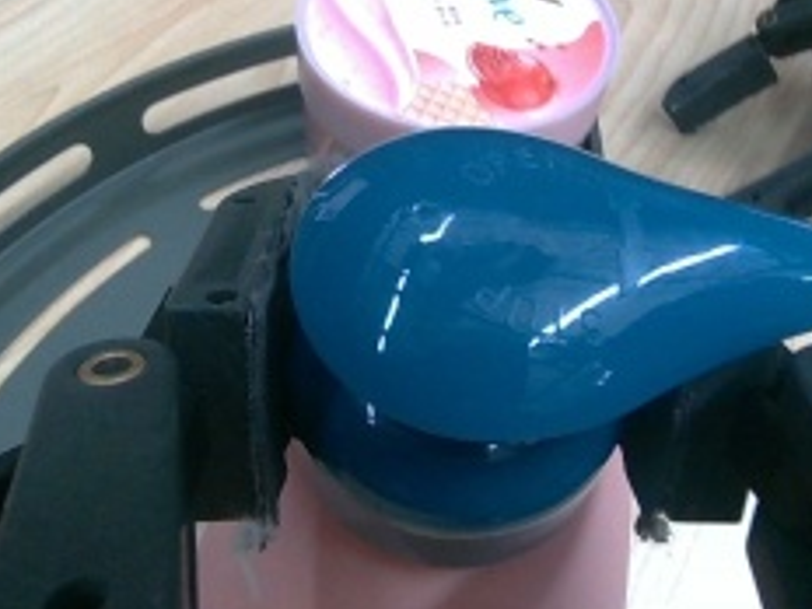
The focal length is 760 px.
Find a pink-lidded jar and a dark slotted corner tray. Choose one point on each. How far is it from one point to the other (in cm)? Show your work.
Pink-lidded jar: pixel (456, 26), depth ≈ 22.4 cm
Dark slotted corner tray: pixel (155, 173), depth ≈ 27.7 cm
Offset in the image plane ≈ 11.1 cm
Depth offset = 27.7 - 22.4 = 5.3 cm
Straight-line distance = √(offset in the image plane² + depth offset²) = √(11.1² + 5.3²) = 12.3 cm
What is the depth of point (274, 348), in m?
0.09
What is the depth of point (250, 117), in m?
0.29
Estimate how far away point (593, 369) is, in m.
0.07
